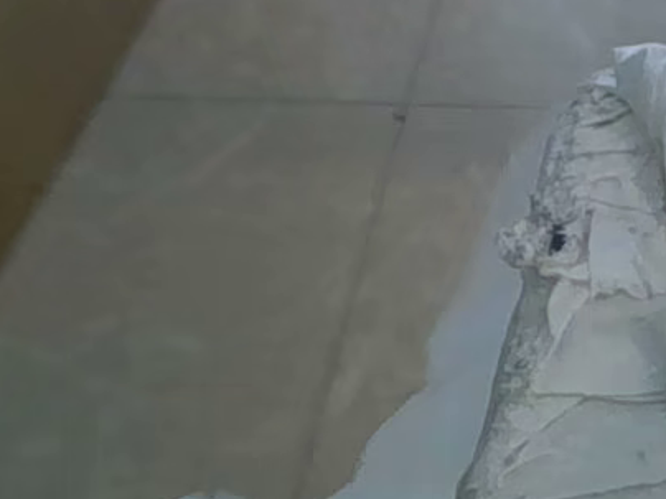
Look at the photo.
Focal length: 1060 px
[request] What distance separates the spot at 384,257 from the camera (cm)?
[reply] Approximately 117.3 cm
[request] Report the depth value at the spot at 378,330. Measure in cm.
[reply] Approximately 111.3 cm
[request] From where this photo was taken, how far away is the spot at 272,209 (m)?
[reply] Approximately 1.257 m
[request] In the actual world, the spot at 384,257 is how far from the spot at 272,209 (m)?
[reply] Approximately 0.158 m
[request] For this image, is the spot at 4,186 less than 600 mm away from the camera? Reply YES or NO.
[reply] NO
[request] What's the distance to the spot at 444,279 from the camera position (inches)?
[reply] Approximately 44.8 in
